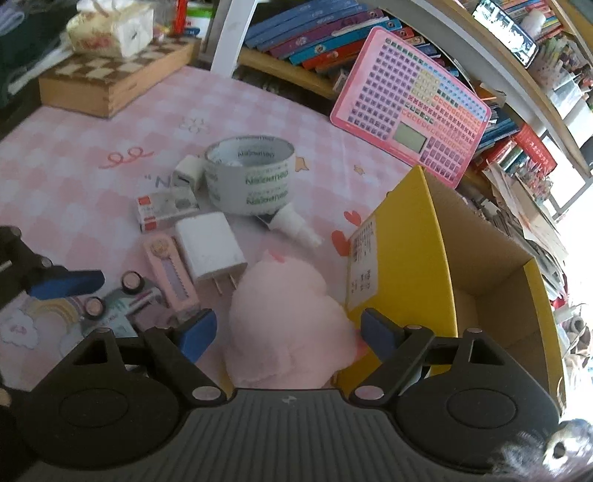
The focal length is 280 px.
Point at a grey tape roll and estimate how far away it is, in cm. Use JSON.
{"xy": [250, 171], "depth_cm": 20.8}
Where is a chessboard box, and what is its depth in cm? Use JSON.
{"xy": [87, 84], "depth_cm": 22.9}
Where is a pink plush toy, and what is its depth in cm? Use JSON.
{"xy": [295, 355], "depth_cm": 13.7}
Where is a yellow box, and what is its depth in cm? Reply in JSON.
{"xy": [429, 263], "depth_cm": 16.2}
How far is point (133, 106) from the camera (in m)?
0.300
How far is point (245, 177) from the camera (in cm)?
21.1
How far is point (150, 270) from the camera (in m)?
0.201
